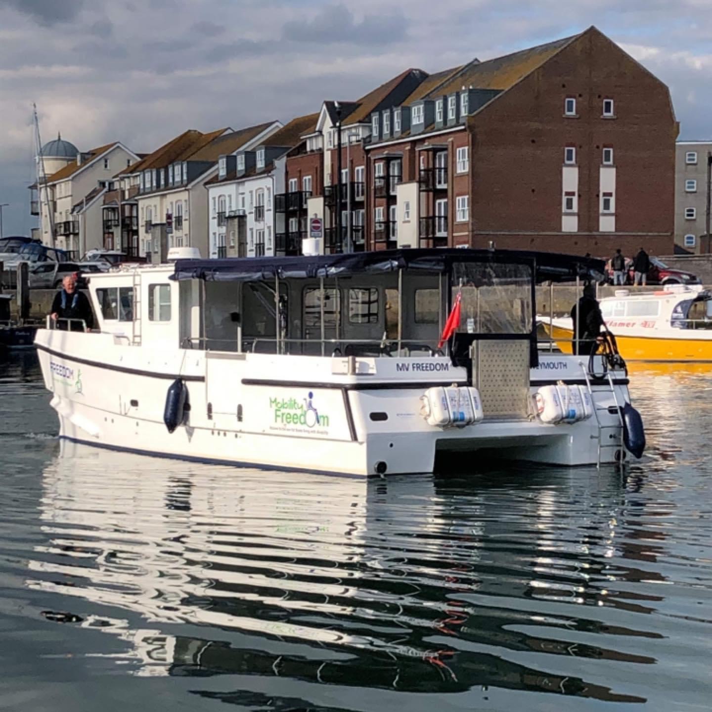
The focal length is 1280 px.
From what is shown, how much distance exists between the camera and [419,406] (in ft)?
50.9

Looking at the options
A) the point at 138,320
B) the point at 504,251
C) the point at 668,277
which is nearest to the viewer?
the point at 504,251

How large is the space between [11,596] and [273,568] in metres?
2.12

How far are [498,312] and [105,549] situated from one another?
273 inches

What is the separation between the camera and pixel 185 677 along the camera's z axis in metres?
7.62

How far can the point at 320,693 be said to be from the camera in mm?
7328

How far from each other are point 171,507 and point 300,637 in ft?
19.0

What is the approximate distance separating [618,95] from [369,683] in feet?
218

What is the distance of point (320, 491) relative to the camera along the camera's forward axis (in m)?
14.9

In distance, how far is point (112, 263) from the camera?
70.1 m

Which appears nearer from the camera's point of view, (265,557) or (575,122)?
(265,557)

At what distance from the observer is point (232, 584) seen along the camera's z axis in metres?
9.85

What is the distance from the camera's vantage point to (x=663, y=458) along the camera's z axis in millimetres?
18547

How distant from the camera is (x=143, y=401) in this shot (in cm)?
1864

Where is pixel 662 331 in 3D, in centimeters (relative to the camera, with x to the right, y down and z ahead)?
(1039, -83, 4350)

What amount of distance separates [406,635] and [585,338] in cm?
998

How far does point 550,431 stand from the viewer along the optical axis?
16484 millimetres

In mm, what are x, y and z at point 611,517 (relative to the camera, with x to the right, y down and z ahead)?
(2668, 1683, 13367)

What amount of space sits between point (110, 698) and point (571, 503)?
7.95 metres

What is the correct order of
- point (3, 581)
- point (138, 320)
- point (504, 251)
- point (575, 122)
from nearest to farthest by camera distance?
1. point (3, 581)
2. point (504, 251)
3. point (138, 320)
4. point (575, 122)

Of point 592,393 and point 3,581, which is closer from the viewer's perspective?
point 3,581

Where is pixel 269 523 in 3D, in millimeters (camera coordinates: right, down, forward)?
(-856, 1661, 12727)

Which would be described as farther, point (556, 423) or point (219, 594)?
point (556, 423)
